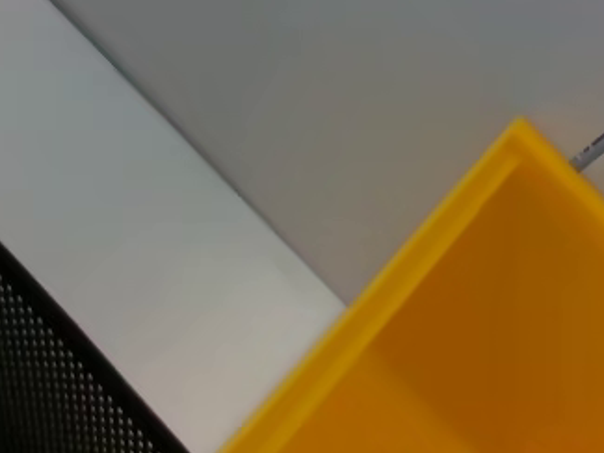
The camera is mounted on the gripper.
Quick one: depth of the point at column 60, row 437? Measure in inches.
Approximately 10.5 in.
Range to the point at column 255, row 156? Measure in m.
About 0.404 m.
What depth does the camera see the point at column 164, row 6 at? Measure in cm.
That's 39.1 cm.
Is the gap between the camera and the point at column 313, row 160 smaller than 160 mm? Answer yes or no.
No.
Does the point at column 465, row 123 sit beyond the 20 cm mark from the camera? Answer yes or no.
Yes.
